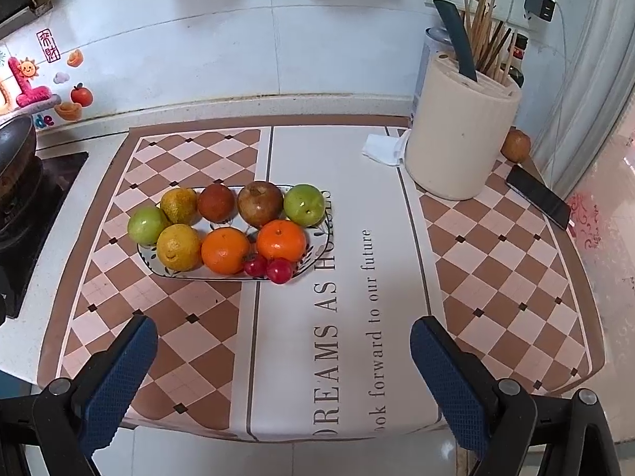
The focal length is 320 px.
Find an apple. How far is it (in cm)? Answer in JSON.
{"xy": [260, 200], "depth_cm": 41.9}
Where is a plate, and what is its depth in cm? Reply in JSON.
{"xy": [318, 234], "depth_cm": 43.5}
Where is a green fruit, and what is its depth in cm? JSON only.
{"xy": [147, 220], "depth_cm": 40.5}
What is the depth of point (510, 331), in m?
0.34
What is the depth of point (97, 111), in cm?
61.5
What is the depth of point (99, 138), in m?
0.65
